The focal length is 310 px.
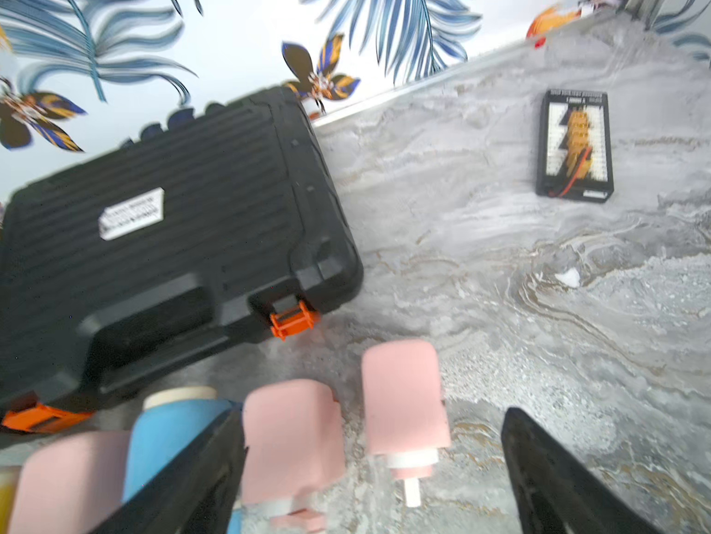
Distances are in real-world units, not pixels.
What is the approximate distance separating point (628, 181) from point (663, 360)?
17.5cm

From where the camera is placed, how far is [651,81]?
35.7 cm

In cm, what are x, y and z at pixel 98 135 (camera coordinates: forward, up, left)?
(43.1, 16.6, 34.4)

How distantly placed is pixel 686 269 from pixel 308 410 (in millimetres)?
348

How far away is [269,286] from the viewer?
0.26 meters

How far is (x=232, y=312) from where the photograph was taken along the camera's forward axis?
26.2cm

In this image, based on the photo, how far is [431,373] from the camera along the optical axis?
0.21 metres

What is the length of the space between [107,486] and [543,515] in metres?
0.29

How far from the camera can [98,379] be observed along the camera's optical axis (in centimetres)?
28.2

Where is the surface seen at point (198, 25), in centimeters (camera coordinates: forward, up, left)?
(35.7, 26.1, 18.1)

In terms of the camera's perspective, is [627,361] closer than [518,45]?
Yes

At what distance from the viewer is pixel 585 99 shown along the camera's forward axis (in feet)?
1.12

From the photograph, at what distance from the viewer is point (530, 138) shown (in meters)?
0.36

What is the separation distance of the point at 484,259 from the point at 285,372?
222 mm

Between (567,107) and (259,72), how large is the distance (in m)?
0.39

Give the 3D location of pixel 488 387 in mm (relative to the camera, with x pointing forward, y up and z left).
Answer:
(262, -96, -114)

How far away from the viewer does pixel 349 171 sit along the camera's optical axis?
395 millimetres

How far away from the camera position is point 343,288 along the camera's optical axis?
276 millimetres

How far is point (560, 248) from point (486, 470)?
7.94 inches

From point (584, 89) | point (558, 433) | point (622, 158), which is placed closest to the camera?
point (558, 433)

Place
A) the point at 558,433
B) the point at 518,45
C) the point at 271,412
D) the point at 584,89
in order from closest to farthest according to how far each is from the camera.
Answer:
the point at 271,412 → the point at 558,433 → the point at 584,89 → the point at 518,45

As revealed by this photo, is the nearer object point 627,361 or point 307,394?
point 307,394

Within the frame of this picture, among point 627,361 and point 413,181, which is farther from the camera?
point 413,181
